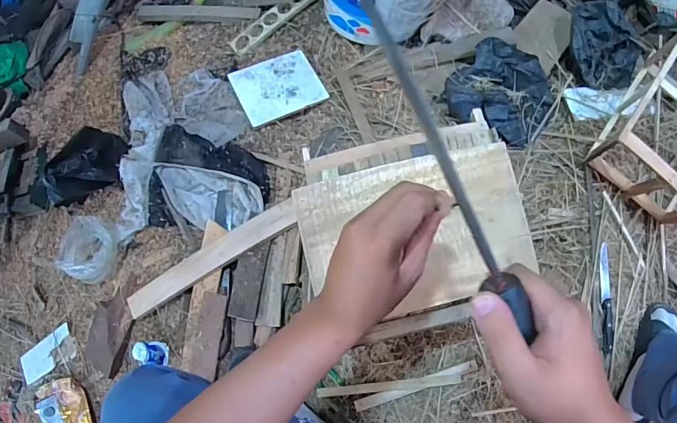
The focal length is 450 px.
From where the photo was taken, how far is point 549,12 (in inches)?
35.82

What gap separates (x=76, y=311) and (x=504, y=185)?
958 millimetres

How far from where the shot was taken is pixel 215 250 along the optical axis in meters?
0.877

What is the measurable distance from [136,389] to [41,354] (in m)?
0.783

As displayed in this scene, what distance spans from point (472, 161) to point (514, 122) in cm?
37.6

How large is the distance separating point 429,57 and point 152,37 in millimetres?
722

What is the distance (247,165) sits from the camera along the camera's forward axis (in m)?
0.912

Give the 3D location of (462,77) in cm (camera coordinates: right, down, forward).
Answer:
(24.1, -28.7, 89.1)

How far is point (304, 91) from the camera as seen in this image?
3.189ft

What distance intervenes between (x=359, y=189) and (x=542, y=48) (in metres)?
0.613

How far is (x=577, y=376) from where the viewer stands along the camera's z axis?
24.4cm

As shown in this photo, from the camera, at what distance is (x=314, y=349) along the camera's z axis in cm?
35.7

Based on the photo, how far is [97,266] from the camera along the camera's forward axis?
0.853 metres

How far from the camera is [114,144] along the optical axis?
0.973 m

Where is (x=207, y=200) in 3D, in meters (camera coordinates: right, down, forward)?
(-0.276, -0.032, 0.922)

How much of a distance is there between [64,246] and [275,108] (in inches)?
22.11

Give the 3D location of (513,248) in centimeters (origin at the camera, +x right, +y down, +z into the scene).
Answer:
(21.7, 4.3, 53.3)

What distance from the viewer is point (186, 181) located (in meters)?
0.928
